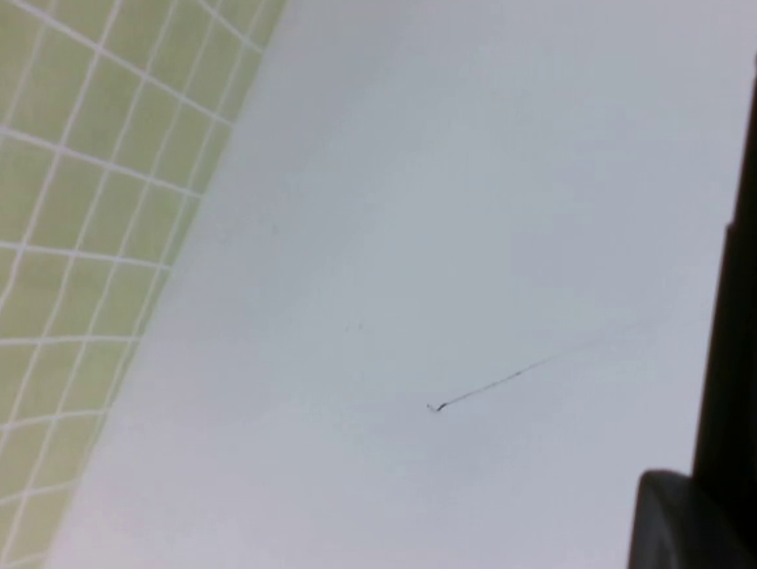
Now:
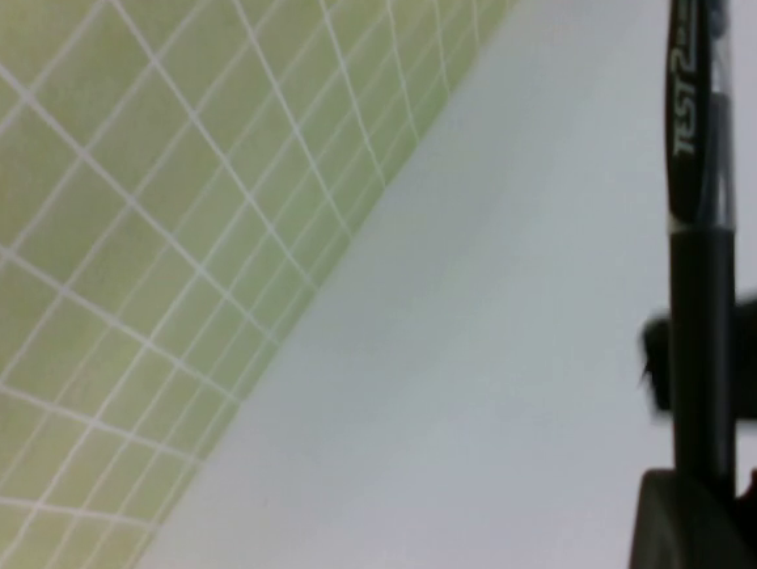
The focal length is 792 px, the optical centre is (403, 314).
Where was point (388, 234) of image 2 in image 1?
out of view
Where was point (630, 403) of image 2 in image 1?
[669, 60]
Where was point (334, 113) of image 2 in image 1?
out of view
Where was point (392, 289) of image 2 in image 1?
out of view
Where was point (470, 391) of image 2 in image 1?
[487, 75]
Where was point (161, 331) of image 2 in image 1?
[118, 34]
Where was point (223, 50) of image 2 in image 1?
out of view
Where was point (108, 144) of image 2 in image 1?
out of view
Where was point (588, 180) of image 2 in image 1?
out of view
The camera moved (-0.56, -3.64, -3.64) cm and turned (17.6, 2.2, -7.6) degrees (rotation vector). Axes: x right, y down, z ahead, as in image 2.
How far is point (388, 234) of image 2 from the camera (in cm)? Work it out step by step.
In image 1: out of view, so can't triangulate
Estimated depth ≈ 58.5 cm
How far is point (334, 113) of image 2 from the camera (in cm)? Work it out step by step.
In image 1: out of view, so can't triangulate
Estimated depth ≈ 44.7 cm
